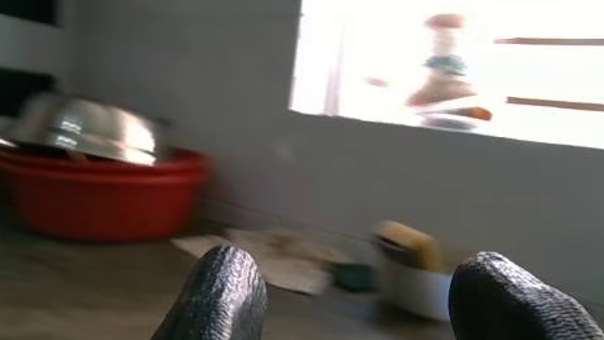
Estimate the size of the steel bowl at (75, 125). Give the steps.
True size ≈ 19.7 cm
Edge pixels: (21, 116), (164, 140)
Size in pixels = √((164 − 21)² + (140 − 116)²) = 145 px
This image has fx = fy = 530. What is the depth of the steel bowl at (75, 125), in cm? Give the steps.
Depth = focal length × true size / size in pixels = 530 × 19.7 / 145 = 72.0 cm
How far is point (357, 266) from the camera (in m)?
0.677
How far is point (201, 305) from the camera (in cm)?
7.6
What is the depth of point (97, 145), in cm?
68.8
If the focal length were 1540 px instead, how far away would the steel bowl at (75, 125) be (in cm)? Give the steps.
Depth = focal length × true size / size in pixels = 1540 × 19.7 / 145 = 209.2 cm
